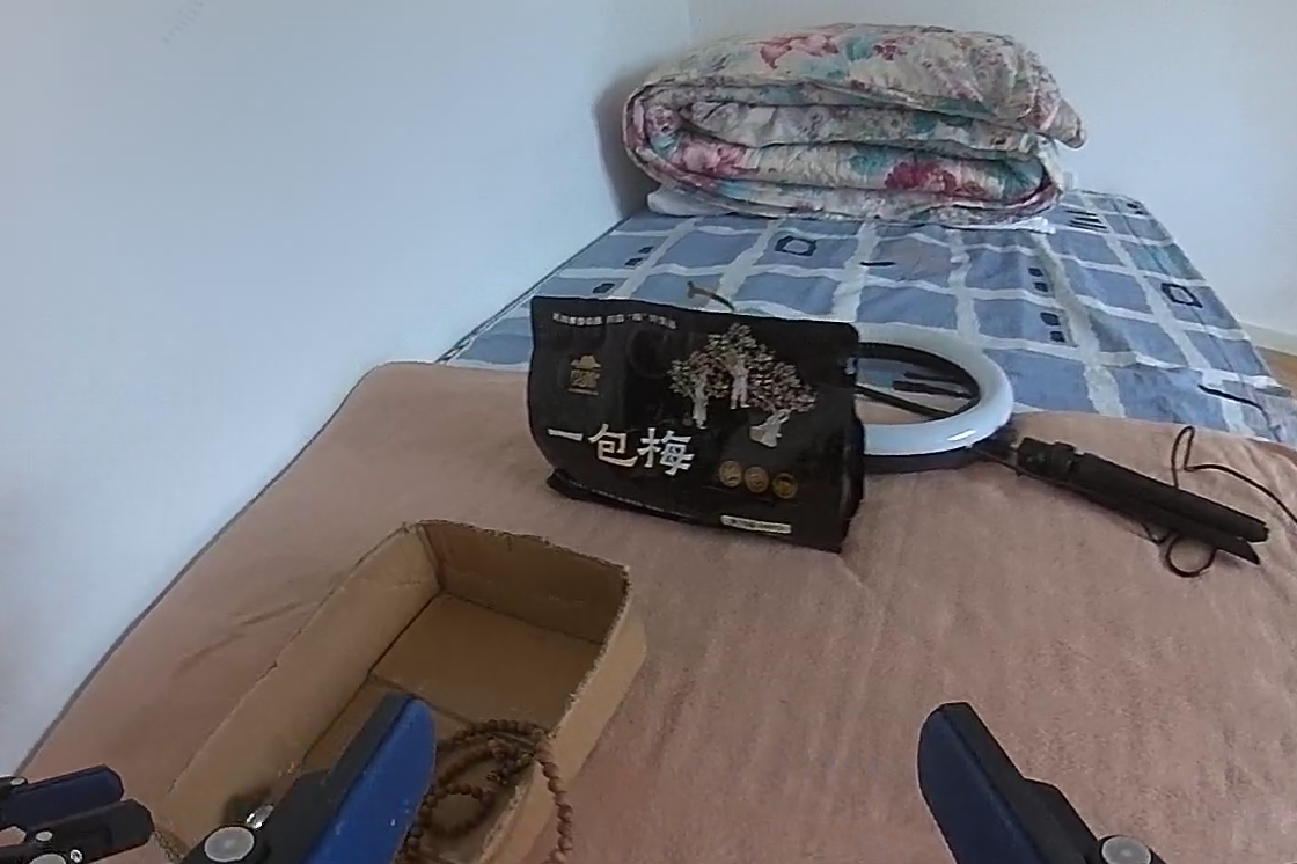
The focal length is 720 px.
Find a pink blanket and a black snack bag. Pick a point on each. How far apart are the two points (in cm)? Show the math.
Pink blanket: pixel (1232, 717), depth ≈ 30.7 cm
Black snack bag: pixel (718, 419), depth ≈ 46.5 cm
Offset across the image ≈ 34.7 cm
Depth offset = 46.5 − 30.7 = 15.8 cm
Straight-line distance = √(offset across the image² + depth offset²) = √(34.7² + 15.8²) = 38.1 cm
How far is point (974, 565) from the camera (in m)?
0.440
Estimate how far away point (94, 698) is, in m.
0.415
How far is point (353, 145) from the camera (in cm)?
63.9
